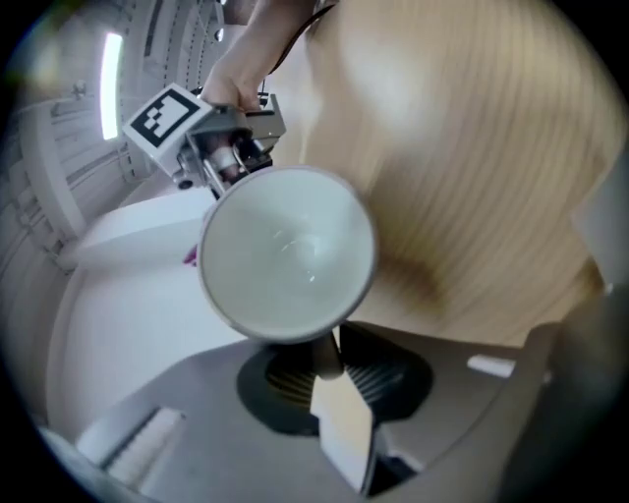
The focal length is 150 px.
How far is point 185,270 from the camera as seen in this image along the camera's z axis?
79.6 cm

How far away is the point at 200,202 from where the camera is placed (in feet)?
3.23

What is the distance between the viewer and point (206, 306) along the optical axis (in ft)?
2.24

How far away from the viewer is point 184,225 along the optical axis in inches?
30.27

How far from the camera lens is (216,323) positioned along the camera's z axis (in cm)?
63.1
